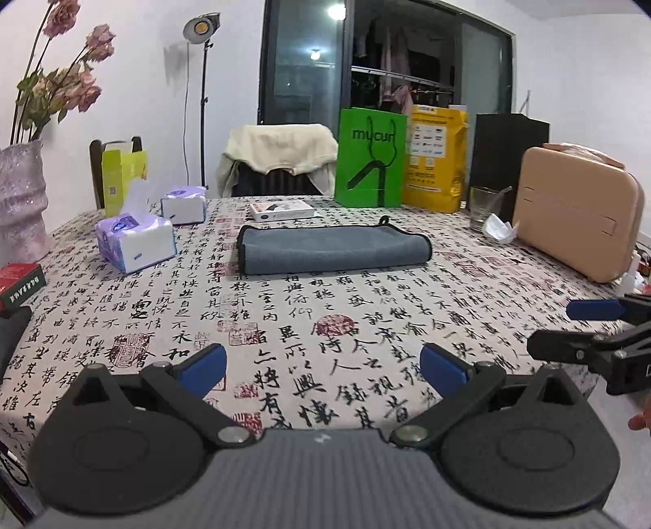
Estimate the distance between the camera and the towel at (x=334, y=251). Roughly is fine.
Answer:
0.43 m
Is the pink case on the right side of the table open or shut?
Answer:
The pink case is shut.
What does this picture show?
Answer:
A robot gripper's view of a table with a patterned cloth, holding a grey fabric case, tissue packs, bags, a pink case and a vase of flowers, with a lamp and a glass sliding door behind.
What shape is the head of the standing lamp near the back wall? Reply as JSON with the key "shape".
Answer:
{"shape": "cylindrical"}
